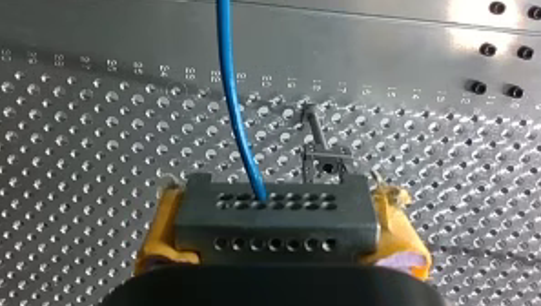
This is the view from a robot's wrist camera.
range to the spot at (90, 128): 0.444 m
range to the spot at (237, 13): 0.415 m
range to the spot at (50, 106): 0.437 m
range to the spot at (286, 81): 0.432 m
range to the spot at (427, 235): 0.479 m
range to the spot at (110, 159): 0.453 m
